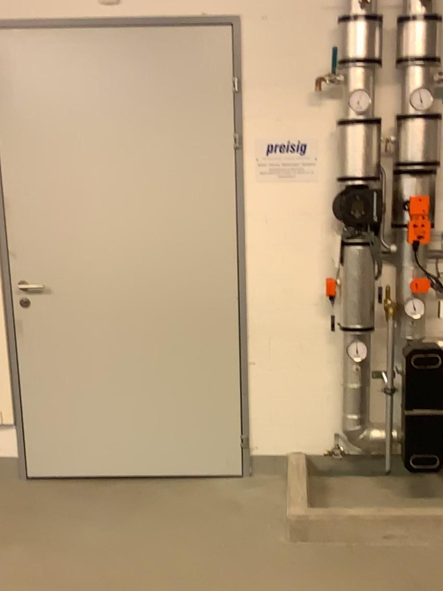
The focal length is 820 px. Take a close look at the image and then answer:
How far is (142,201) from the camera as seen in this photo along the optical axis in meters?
4.05

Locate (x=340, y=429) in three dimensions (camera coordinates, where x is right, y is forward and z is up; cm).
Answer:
(61, 420, -70)

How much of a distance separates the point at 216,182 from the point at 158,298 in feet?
2.09

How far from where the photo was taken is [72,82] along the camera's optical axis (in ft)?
13.1

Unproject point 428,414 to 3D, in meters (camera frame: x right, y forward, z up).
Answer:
(1.00, 3.89, -0.57)

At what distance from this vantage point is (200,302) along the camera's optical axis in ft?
13.5

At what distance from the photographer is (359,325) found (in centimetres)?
391

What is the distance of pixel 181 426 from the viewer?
421 centimetres

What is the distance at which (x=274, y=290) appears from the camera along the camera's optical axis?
13.4 ft

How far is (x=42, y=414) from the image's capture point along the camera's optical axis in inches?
167

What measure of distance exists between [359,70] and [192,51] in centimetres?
78

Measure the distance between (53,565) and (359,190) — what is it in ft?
6.92

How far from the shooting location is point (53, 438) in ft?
14.0

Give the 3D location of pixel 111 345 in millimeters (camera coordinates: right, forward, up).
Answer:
(-552, 4168, -251)

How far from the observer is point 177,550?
3.37 meters

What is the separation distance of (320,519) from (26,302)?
180 cm
